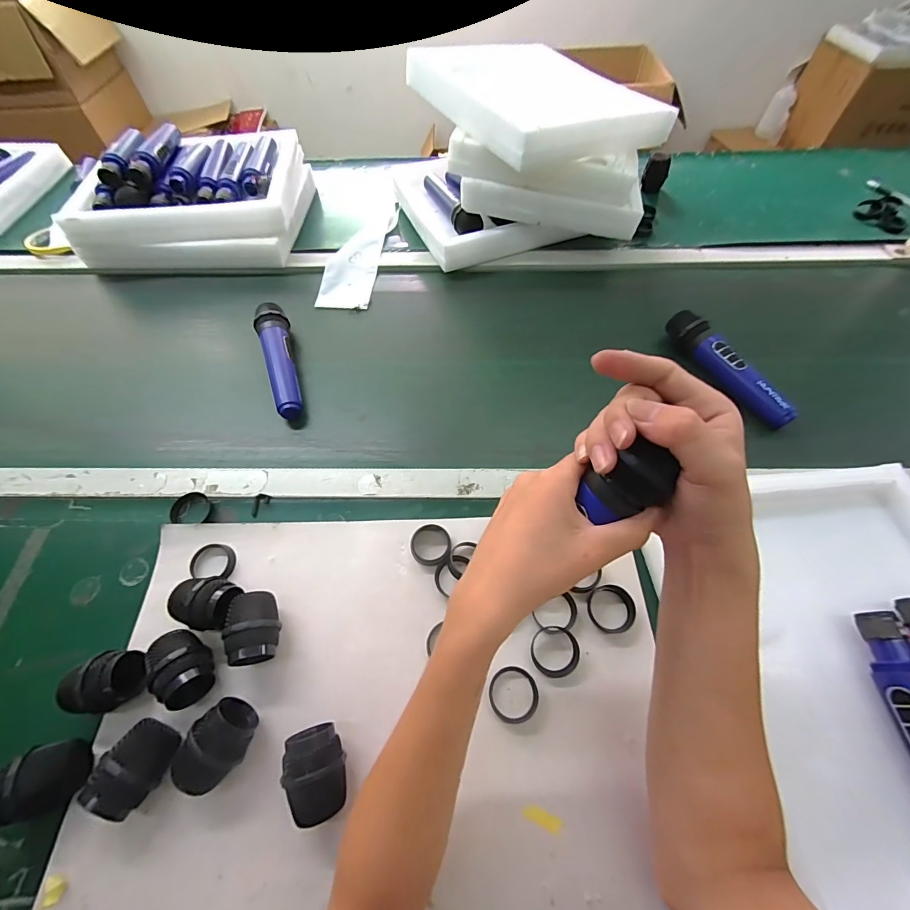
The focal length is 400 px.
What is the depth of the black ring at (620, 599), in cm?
39.0
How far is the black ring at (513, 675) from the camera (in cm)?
35.6
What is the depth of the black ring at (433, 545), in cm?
42.7
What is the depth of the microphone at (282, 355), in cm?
56.2
